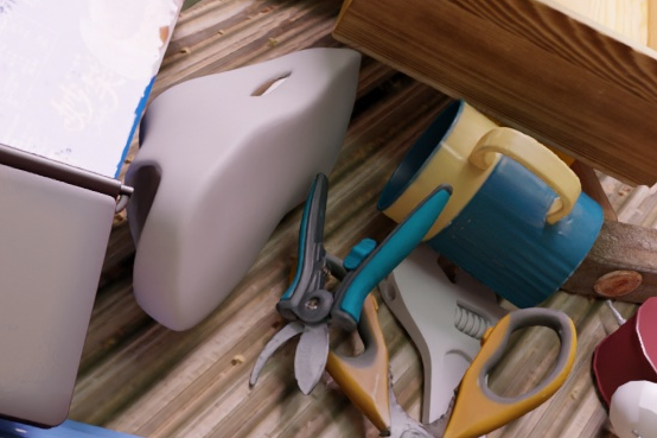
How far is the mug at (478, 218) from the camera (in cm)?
63.2
